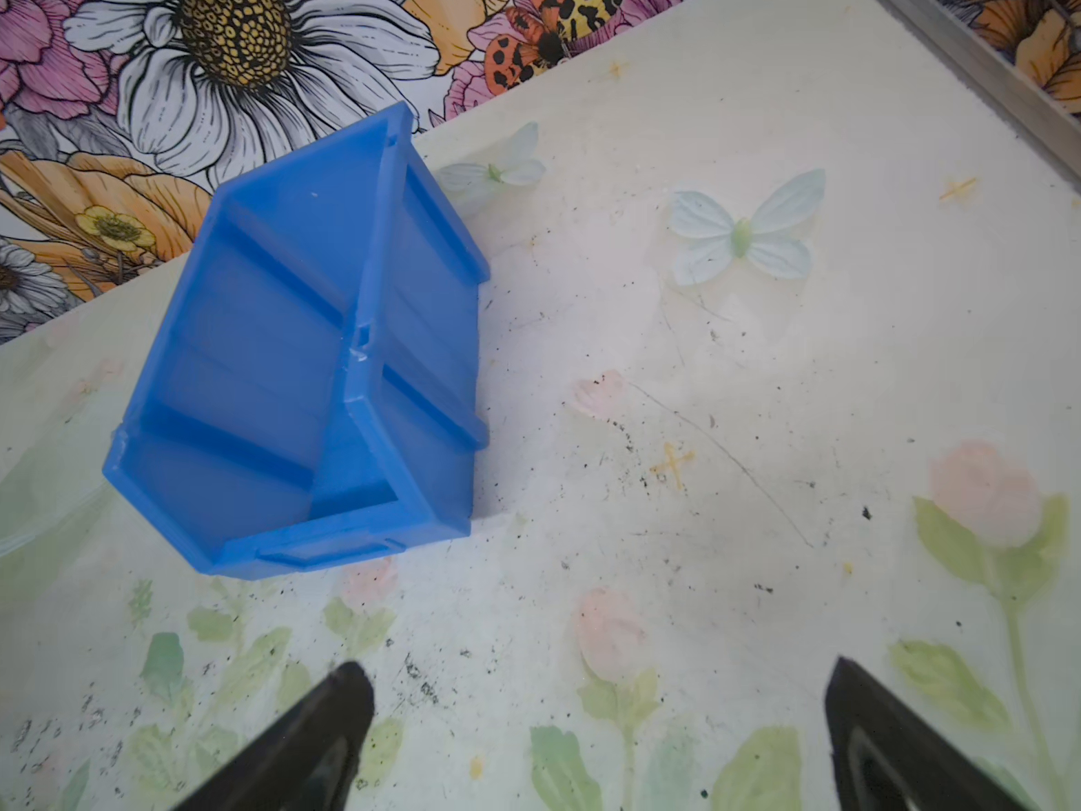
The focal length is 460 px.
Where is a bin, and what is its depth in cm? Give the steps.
Location: (420, 327)
Opposite edges: (294, 571), (297, 151)
Size in pixels = √((297 − 294)² + (571 − 151)²) = 420 px
True size ≈ 25.0 cm
Depth = focal length × true size ÷ size in pixels = 460 × 25.0 ÷ 420 = 27.4 cm
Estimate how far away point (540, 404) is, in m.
0.304
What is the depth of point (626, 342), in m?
0.303
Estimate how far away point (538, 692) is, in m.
0.234
